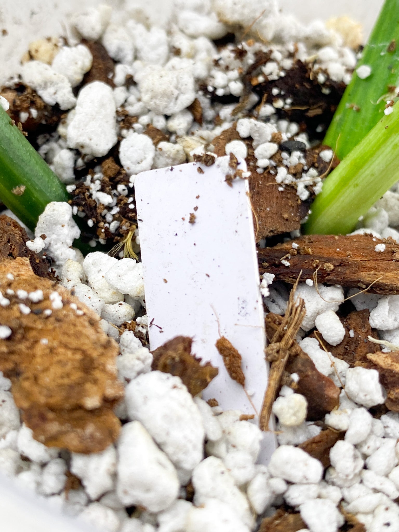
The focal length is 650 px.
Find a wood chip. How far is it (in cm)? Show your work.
Position in the image: (280, 352)
Endpoints: (260, 428), (298, 276)
Size in pixels = sqrt((298 - 260)**2 + (428 - 276)**2) = 157 px
Actual size ~ 2.0 cm
Depth = focal length * actual size / size in pixels = 650 * 2.0 / 157 = 8.3 cm
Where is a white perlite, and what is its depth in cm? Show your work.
Position in the image: (168, 416)
Endpoints: (140, 375), (199, 461)
Size in pixels = sqrt((199 - 140)**2 + (461 - 375)**2) = 104 px
Actual size ~ 1.2 cm
Depth = focal length * actual size / size in pixels = 650 * 1.2 / 104 = 7.5 cm
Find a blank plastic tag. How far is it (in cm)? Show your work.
Position in the image: (205, 274)
Endpoints: (173, 168), (262, 459)
Size in pixels = sqrt((262 - 173)**2 + (459 - 168)**2) = 304 px
Actual size ~ 4.1 cm
Depth = focal length * actual size / size in pixels = 650 * 4.1 / 304 = 8.8 cm
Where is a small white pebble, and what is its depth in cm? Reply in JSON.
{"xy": [291, 409], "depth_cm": 8.1}
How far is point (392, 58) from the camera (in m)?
0.106
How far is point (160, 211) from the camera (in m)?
0.091
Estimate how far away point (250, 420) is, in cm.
8.3
